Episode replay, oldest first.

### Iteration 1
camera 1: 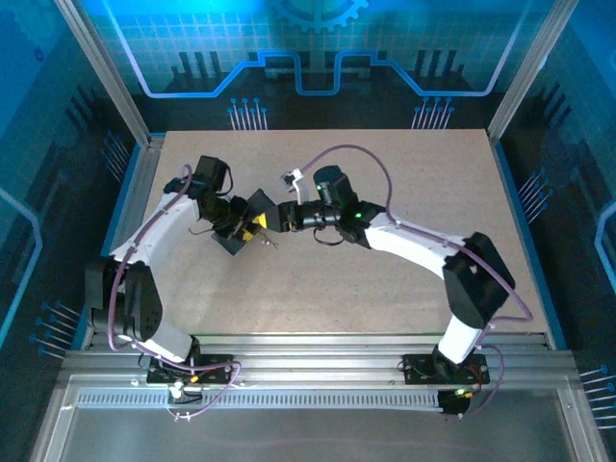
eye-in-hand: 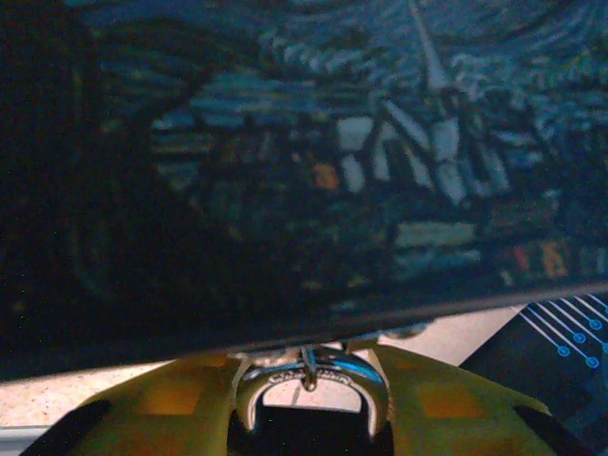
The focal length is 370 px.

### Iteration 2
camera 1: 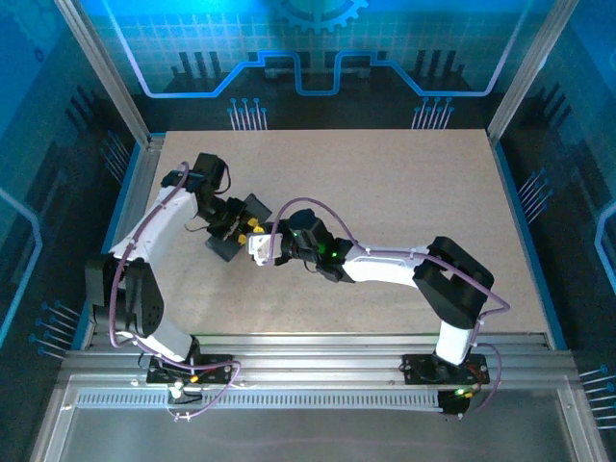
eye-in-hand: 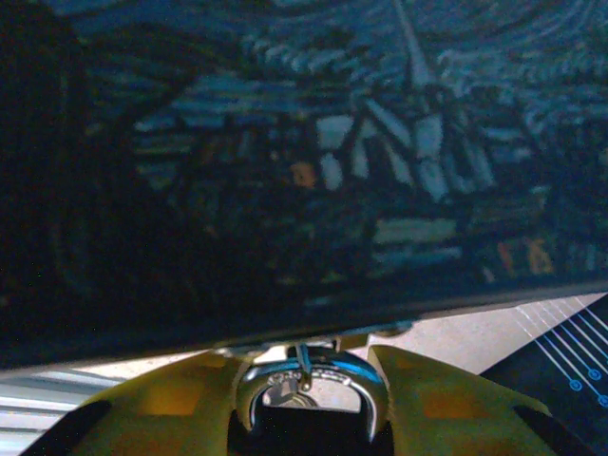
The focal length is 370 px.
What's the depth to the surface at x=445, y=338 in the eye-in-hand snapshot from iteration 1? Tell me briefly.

Maybe 58 centimetres.

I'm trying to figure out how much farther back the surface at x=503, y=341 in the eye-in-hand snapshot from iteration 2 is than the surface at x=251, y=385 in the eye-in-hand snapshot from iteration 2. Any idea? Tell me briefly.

56 centimetres farther.

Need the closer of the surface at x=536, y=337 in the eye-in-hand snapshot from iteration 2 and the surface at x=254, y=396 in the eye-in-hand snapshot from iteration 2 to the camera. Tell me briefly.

The surface at x=254, y=396 in the eye-in-hand snapshot from iteration 2 is nearer the lens.

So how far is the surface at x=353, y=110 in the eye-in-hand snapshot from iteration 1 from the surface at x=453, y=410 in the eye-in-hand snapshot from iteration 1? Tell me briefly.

They're about 7 centimetres apart.

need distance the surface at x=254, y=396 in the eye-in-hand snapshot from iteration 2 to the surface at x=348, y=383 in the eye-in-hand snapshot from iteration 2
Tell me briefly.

Roughly 2 centimetres in a straight line.

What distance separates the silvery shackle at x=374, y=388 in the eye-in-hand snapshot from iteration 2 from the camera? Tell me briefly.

The silvery shackle at x=374, y=388 in the eye-in-hand snapshot from iteration 2 sits about 7 centimetres away.

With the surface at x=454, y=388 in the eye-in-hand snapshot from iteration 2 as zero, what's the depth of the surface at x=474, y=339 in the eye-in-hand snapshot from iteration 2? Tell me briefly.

50 centimetres behind.

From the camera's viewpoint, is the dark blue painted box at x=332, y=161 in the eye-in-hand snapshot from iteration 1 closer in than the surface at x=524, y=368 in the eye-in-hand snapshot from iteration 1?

yes

